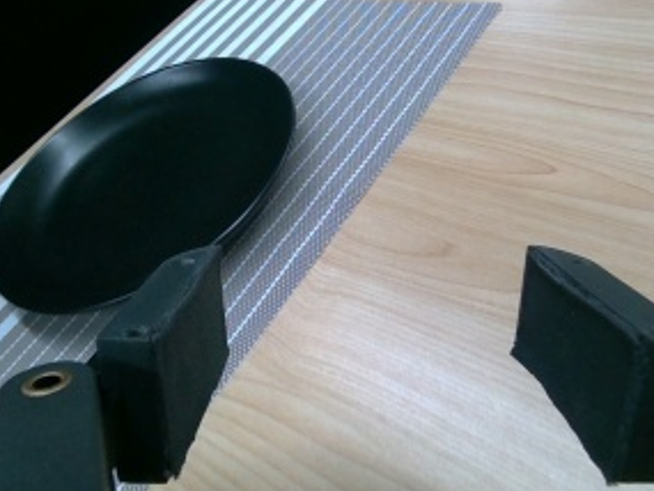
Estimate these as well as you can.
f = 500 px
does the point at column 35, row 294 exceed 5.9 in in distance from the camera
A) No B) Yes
B) Yes
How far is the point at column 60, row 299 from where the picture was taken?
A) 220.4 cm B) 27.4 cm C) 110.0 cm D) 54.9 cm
B) 27.4 cm
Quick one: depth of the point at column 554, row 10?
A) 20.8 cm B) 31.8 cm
B) 31.8 cm
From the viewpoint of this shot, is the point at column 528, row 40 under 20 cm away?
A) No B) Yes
A) No
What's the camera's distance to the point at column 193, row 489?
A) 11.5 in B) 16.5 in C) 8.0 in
C) 8.0 in
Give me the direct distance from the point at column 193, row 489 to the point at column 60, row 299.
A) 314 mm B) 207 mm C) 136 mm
C) 136 mm
